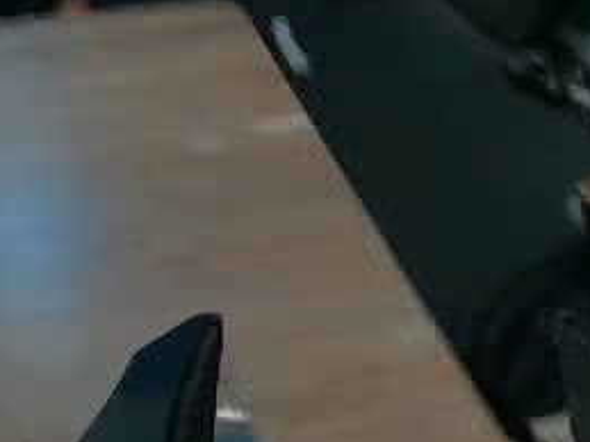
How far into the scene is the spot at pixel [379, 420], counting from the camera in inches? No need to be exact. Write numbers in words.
twelve inches

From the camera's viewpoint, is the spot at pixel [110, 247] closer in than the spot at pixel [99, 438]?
no

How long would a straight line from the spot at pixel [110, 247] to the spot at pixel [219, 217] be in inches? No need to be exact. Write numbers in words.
two inches

